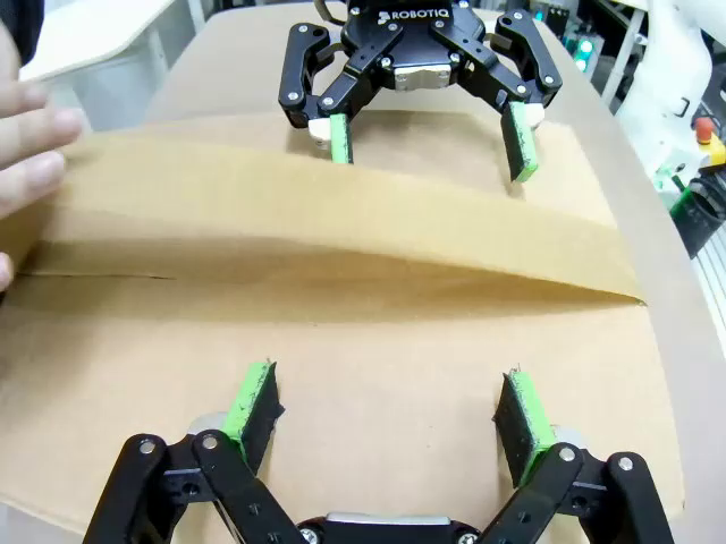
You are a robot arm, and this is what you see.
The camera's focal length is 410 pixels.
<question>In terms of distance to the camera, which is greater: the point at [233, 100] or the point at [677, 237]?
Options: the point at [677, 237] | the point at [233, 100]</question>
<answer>the point at [233, 100]</answer>
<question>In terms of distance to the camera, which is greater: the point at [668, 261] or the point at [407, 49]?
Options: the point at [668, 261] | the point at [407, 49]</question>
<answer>the point at [668, 261]</answer>
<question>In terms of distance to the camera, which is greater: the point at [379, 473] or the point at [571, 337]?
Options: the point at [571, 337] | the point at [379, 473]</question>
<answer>the point at [571, 337]</answer>
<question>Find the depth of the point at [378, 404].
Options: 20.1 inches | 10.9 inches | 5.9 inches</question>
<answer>5.9 inches</answer>
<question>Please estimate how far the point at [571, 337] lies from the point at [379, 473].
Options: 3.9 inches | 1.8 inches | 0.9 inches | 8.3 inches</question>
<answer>3.9 inches</answer>
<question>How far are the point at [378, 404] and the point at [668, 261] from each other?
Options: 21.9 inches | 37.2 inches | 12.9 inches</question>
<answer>12.9 inches</answer>
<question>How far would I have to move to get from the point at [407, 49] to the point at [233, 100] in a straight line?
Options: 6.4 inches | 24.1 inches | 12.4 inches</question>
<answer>12.4 inches</answer>
